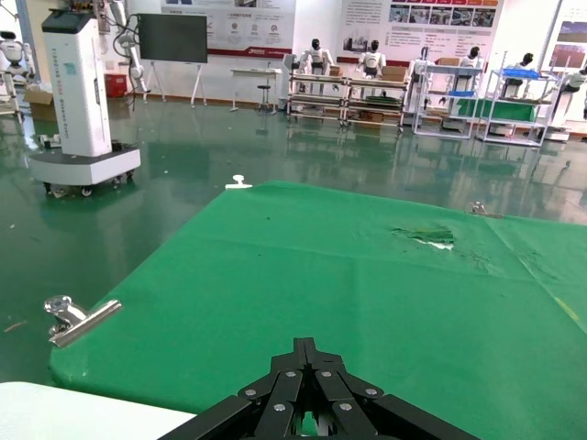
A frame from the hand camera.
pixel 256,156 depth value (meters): 3.7
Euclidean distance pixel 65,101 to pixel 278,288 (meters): 2.4
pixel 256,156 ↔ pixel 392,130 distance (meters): 2.5
